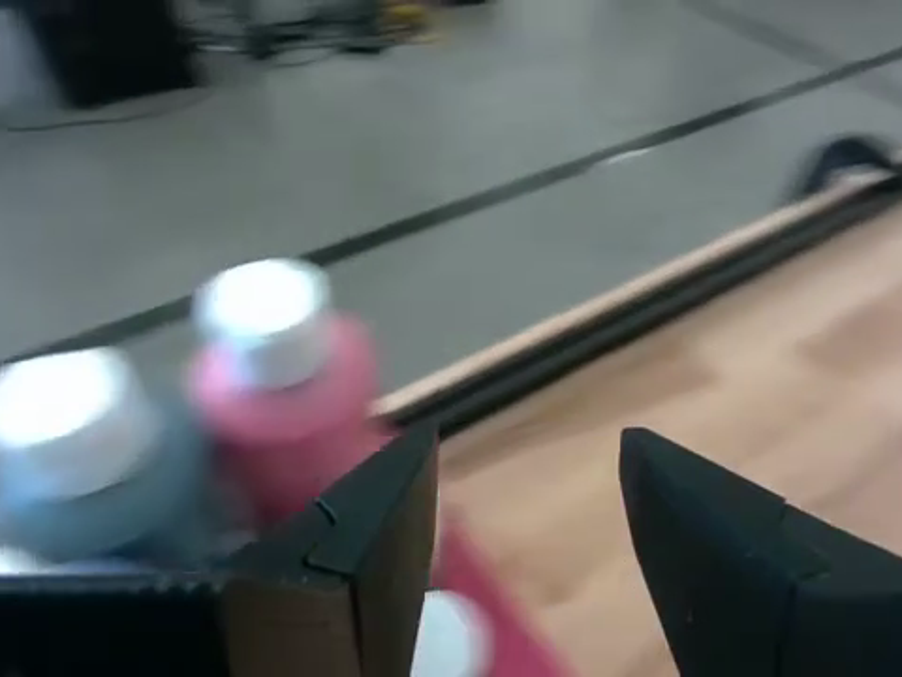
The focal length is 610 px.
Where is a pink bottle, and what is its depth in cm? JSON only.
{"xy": [284, 373], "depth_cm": 15.7}
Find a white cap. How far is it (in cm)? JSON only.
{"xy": [59, 416], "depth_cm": 12.7}
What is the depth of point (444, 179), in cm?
195.0
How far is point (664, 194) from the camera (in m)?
1.939
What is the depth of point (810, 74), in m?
2.575
